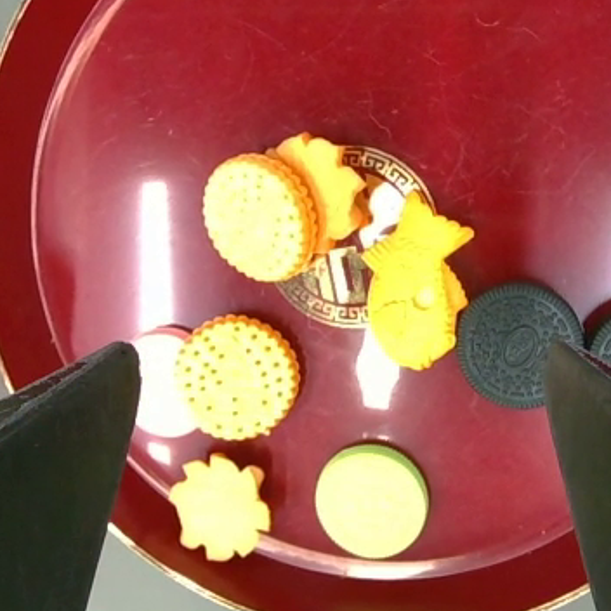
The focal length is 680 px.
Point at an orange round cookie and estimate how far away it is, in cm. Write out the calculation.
Location: (259, 207)
Edges: (240, 157), (281, 281)
Size in the image = √((281 − 240)² + (281 − 157)²) = 131 px
Real size ≈ 4.7 cm
Depth = focal length × real size ÷ size in the image = 680 × 4.7 ÷ 131 = 24.4 cm
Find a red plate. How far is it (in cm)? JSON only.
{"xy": [499, 16], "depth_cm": 24.2}
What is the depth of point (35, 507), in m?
0.10
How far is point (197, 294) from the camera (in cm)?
27.8
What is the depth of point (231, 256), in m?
0.26
